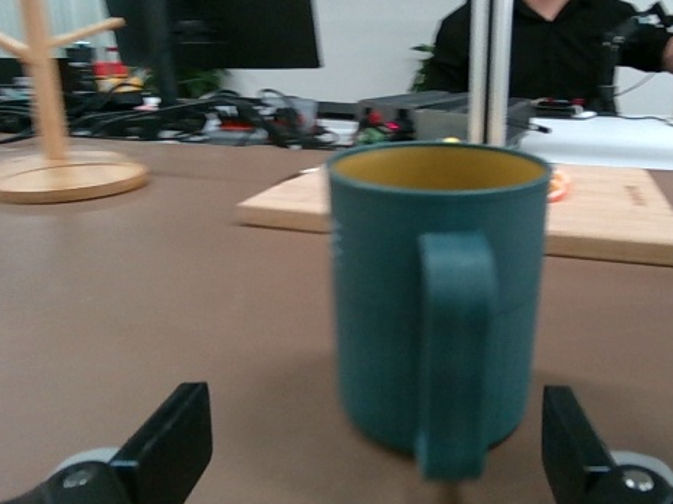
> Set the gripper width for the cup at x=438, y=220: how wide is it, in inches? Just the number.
2.8
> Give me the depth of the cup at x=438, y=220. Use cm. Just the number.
16.5
